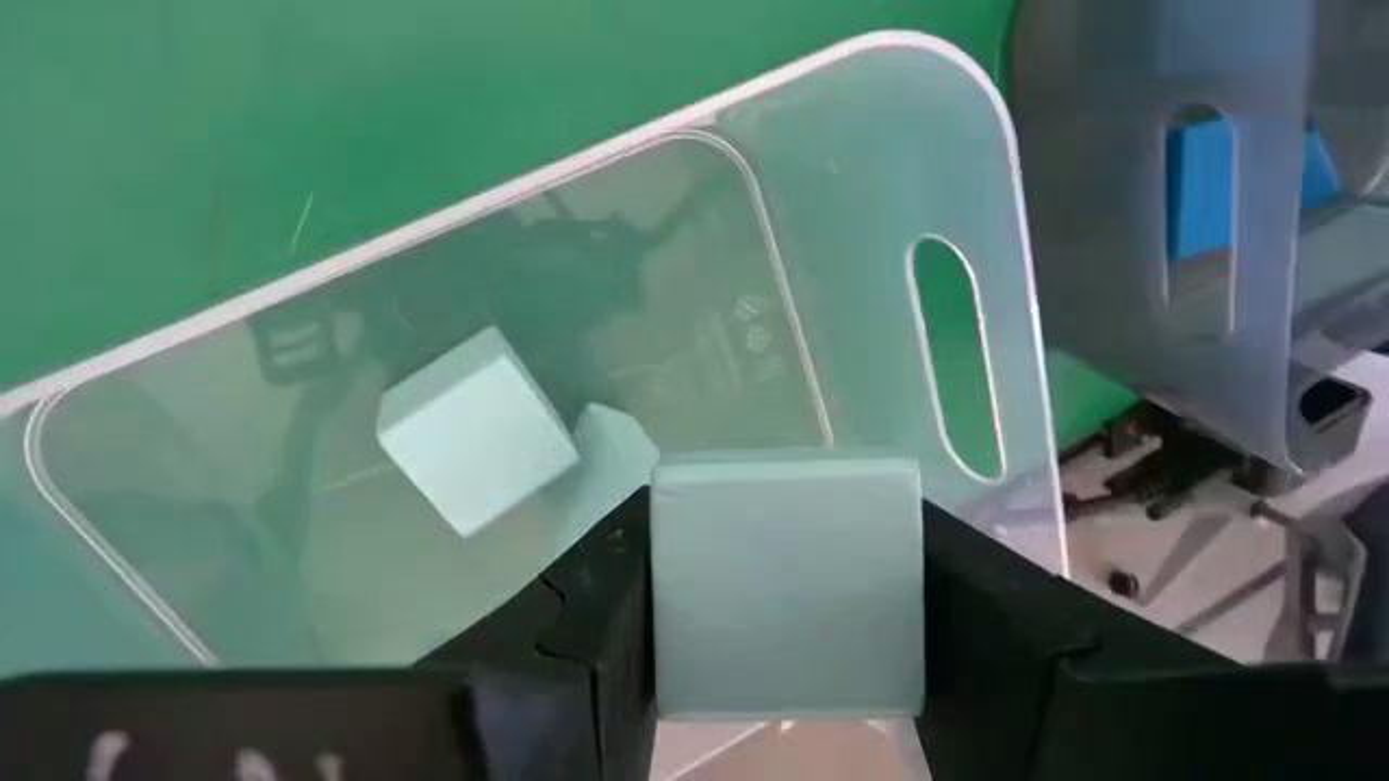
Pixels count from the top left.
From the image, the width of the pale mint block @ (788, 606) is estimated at 30 mm.
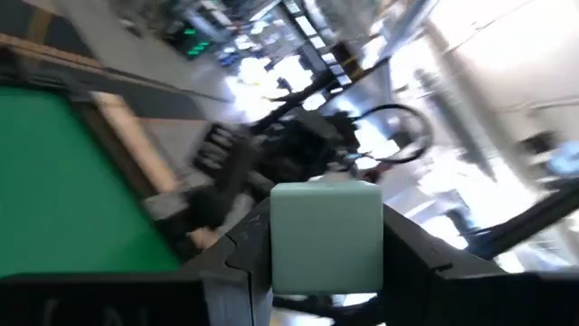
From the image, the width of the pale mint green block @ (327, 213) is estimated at 31 mm.
